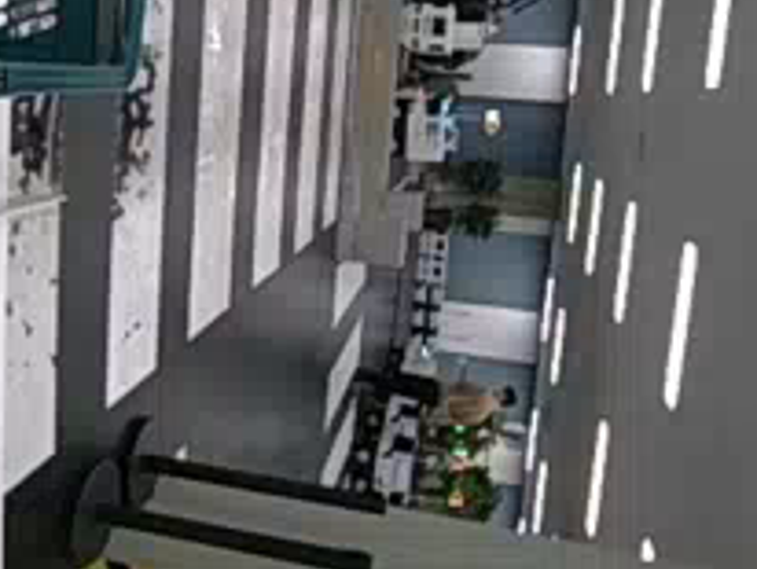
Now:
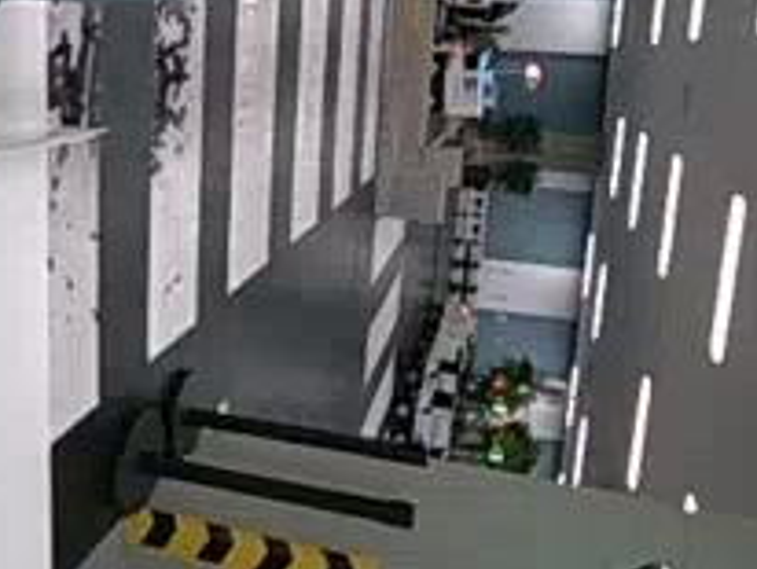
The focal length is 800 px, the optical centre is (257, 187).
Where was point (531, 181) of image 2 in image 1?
[490, 225]
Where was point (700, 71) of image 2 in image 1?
[653, 121]
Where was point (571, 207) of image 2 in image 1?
[530, 250]
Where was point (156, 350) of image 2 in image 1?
[114, 396]
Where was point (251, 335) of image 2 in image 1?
[211, 381]
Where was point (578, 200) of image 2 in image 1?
[536, 243]
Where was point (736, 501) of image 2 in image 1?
[694, 549]
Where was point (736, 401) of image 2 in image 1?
[691, 451]
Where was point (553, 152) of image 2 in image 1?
[511, 196]
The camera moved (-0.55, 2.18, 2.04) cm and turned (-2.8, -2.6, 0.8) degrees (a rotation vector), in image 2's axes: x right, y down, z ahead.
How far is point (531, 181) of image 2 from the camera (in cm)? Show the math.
In image 1: (490, 225)
Lens distortion: small
With the camera's turn undone = (490, 225) rotated by (2.8, 2.6, -0.8) degrees = (530, 183)
Shift in y = 183 - 181 = 2 px, too small to triangulate
Depth ≈ 1346.6 cm
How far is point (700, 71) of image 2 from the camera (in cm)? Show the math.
In image 1: (653, 121)
Lens distortion: small
With the camera's turn undone = (653, 121) rotated by (2.8, 2.6, -0.8) degrees = (700, 73)
Shift in y = 73 - 71 = 2 px, too small to triangulate
Depth ≈ 737.2 cm
